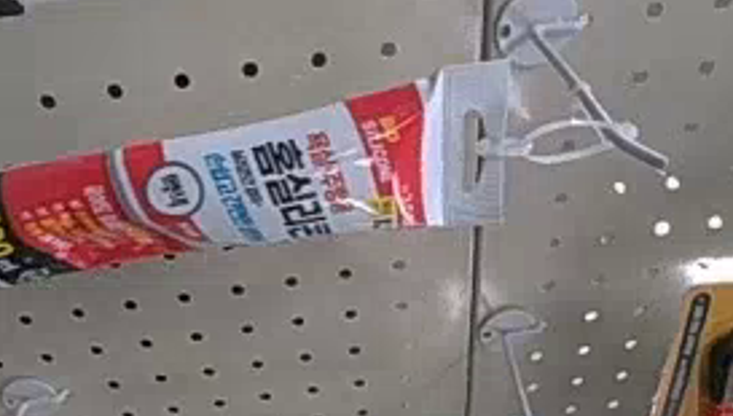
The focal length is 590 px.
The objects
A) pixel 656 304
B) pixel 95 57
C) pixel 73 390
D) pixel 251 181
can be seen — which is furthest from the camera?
pixel 656 304

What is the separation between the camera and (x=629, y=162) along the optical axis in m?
0.296

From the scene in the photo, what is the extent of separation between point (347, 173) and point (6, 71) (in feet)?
0.531

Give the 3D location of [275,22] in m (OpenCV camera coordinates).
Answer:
(-0.037, -0.074, 0.234)

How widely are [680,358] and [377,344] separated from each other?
0.494ft

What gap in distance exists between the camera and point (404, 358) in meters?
0.349

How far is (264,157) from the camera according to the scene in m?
0.155

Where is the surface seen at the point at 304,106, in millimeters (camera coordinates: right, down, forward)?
(-28, -44, 254)

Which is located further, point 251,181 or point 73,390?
point 73,390

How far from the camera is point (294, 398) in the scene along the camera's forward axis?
1.164 ft

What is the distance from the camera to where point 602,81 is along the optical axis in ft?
0.888

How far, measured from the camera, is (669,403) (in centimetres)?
27.9

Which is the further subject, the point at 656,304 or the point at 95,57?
the point at 656,304

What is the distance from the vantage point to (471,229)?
1.000 ft

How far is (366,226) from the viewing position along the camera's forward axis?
0.581ft

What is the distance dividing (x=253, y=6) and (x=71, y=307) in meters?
0.184

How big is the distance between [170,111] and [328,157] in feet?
0.387
